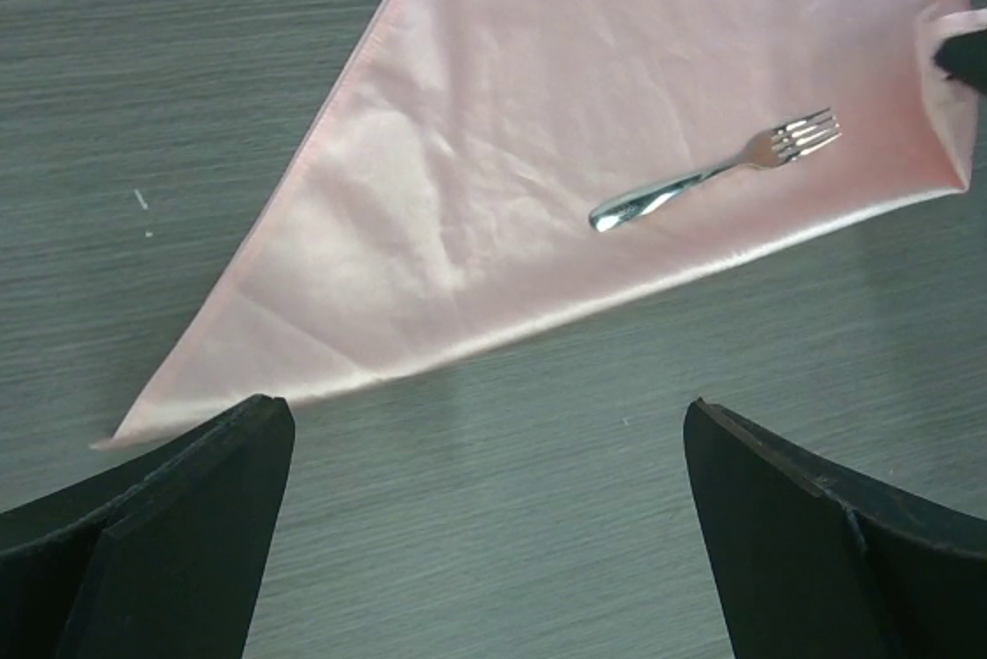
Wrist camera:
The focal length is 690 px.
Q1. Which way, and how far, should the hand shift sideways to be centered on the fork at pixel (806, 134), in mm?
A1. 192 mm right

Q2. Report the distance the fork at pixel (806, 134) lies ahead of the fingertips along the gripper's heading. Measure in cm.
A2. around 27.7 cm

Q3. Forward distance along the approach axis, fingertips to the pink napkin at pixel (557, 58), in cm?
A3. around 28.6 cm

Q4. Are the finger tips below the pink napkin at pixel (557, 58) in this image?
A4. yes

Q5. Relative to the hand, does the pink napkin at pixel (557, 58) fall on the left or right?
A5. right

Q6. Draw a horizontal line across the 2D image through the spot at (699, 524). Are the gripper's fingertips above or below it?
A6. above

